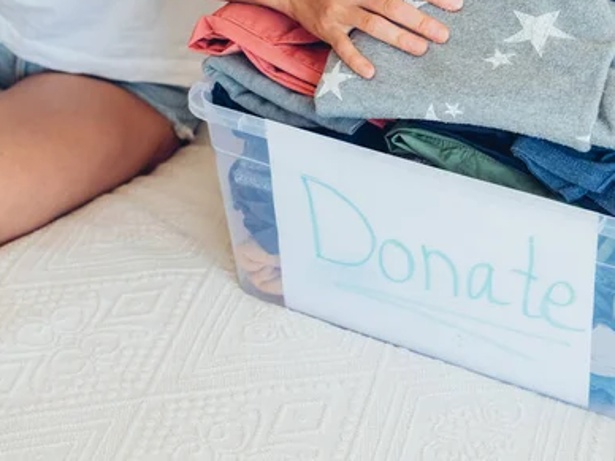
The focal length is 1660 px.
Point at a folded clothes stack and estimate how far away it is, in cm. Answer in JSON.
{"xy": [520, 106], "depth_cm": 118.8}
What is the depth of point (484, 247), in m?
1.25
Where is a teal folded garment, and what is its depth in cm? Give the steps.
Location: (458, 157)
Edge pixels: (387, 133), (549, 192)
Apparent size = sqrt((549 - 387)^2 + (192 - 133)^2) = 172 px
Actual size ≈ 12.9 cm
Distance = focal length * actual size / apparent size = 1660 * 12.9 / 172 = 124.5 cm
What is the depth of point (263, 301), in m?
1.43
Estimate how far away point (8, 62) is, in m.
1.71
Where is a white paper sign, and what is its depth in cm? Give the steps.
Location: (436, 263)
Edge pixels: (275, 187), (588, 333)
Apparent size = sqrt((588 - 275)^2 + (333 - 187)^2) = 345 px
Actual size ≈ 26.8 cm
Distance = focal length * actual size / apparent size = 1660 * 26.8 / 345 = 129.0 cm
